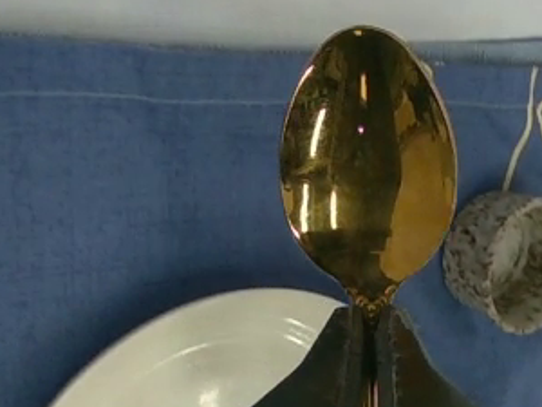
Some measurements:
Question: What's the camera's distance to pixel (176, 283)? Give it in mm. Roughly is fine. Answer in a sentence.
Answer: Judging by eye, pixel (176, 283) is 297 millimeters from the camera.

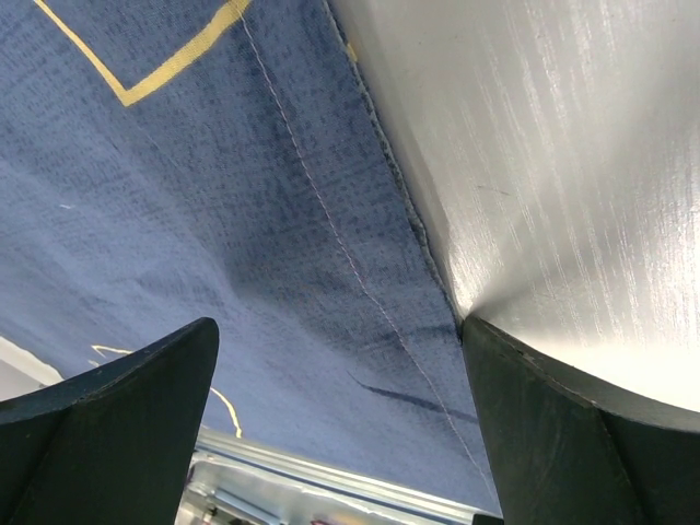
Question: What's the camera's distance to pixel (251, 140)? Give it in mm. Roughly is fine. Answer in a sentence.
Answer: Judging by eye, pixel (251, 140) is 110 millimeters from the camera.

